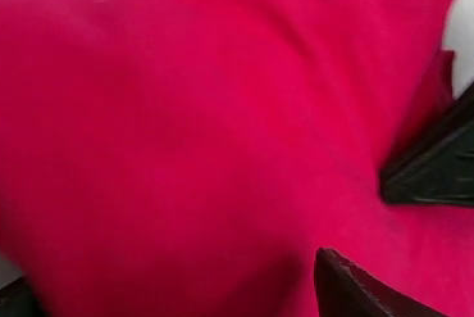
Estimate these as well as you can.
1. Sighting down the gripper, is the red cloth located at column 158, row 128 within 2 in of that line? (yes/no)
Yes.
